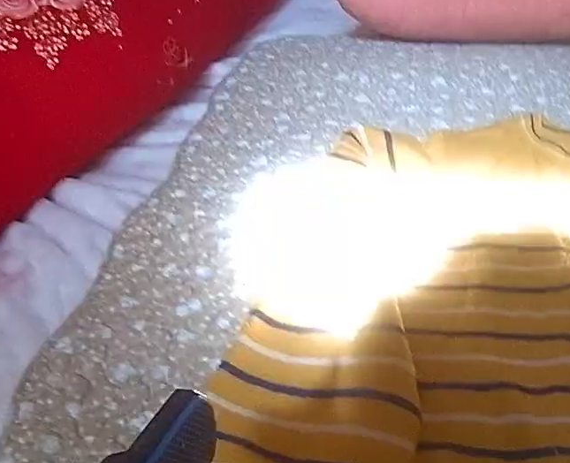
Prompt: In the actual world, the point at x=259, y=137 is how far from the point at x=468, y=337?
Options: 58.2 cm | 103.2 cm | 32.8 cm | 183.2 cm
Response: 32.8 cm

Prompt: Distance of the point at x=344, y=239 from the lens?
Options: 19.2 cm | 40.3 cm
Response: 40.3 cm

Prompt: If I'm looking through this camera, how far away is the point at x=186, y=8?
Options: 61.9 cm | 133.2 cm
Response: 61.9 cm

